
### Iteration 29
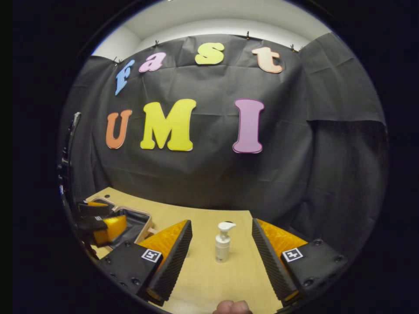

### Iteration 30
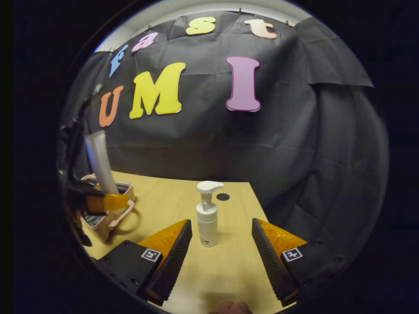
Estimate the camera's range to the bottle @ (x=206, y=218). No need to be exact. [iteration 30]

approx. 25 cm

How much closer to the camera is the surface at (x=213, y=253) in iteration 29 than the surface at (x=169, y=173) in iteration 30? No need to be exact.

32 cm

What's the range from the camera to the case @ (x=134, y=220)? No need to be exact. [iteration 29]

approx. 52 cm

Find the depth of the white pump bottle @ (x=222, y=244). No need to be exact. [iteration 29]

approx. 31 cm

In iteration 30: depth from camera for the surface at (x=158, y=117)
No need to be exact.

approx. 62 cm

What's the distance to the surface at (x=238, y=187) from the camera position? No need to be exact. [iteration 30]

approx. 62 cm

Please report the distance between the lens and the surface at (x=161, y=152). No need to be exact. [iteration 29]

approx. 74 cm

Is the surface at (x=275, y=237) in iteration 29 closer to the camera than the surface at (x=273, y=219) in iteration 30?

yes

